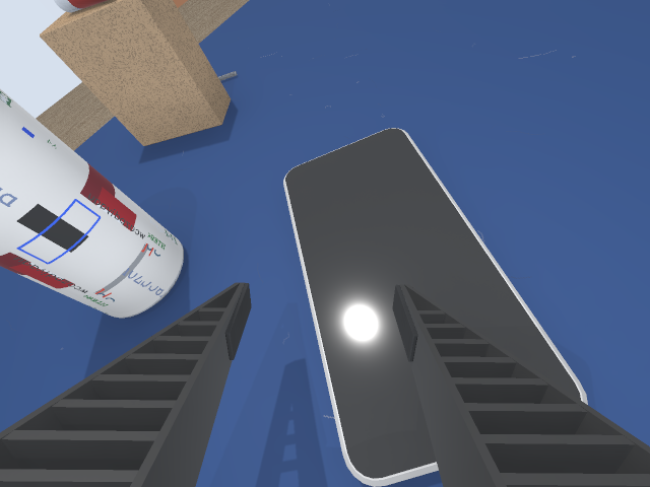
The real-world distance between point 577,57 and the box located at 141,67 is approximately 270 millimeters.
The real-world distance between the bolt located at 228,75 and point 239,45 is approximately 72 millimeters.
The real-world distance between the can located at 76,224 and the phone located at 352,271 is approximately 111 millimeters.
